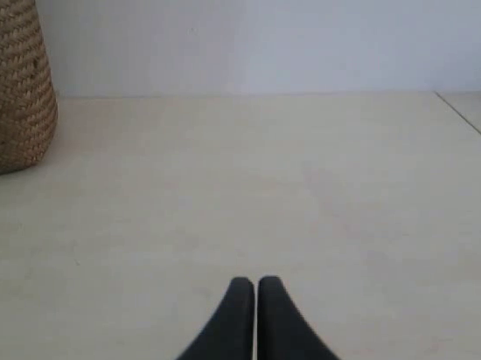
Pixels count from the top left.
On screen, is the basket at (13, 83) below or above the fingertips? Above.
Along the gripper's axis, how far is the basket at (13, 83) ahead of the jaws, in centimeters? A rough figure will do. Around 34 cm.
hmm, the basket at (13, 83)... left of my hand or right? Left.
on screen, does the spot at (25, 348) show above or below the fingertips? Below.
